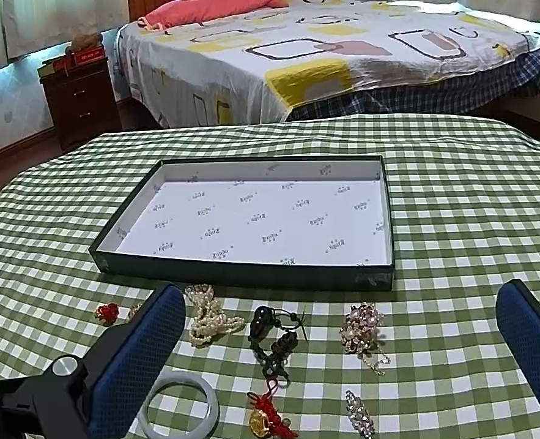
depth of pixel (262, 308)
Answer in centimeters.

Pixel (262, 308) sits about 33.4 centimeters away.

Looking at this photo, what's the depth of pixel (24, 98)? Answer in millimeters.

Estimated at 2152 millimeters.

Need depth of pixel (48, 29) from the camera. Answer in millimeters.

Its depth is about 1964 millimeters.

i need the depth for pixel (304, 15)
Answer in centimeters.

The depth is 168.9 centimeters.

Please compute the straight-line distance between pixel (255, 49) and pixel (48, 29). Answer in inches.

The distance is about 75.6 inches.

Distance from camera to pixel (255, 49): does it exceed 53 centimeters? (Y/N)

Y

